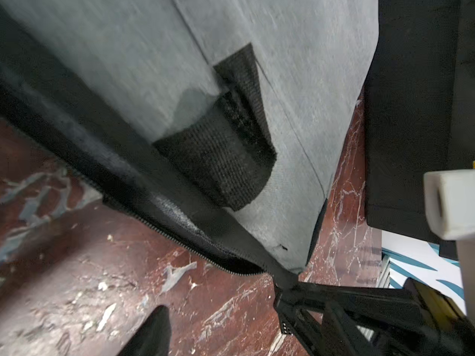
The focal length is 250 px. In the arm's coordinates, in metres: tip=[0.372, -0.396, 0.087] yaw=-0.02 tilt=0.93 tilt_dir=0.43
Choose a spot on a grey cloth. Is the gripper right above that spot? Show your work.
Grey cloth: at (140, 15)
Where the gripper would land: (155, 262)
Gap right in the picture ≈ -0.026 m
Gap up in the picture ≈ 0.098 m
Picture right, in the arm's axes = (cos(yaw), sin(yaw)) = (cos(-0.02), sin(-0.02)) = (1.000, -0.020)
Picture up, in the arm's axes = (-sin(yaw), cos(yaw)) = (0.020, 1.000)
Move = gap right × picture right + gap up × picture up = -0.026 × (1.000, -0.020) + 0.098 × (0.020, 1.000) = (-0.024, 0.099) m
Target = tip + move = (0.372, -0.396) + (-0.024, 0.099) = (0.348, -0.297) m
Distance to move = √((-0.024)² + 0.099²) = 0.102 m
Lined up (within 0.02 m)? 0.102 ≥ 0.02, so no
